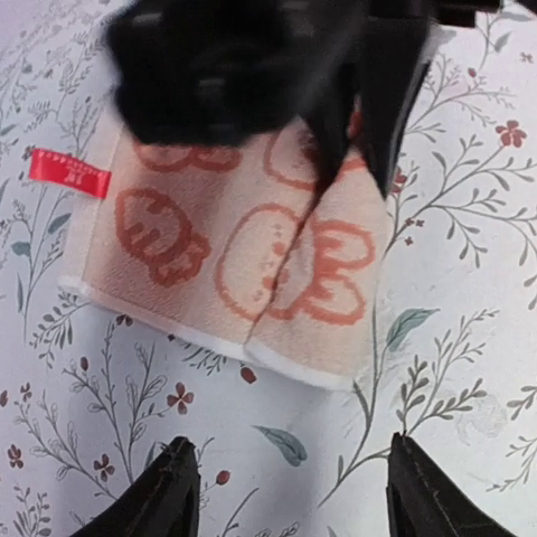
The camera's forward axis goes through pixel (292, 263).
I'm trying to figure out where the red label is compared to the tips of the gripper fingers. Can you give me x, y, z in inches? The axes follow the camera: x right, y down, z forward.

-4.4, -3.8, 2.2

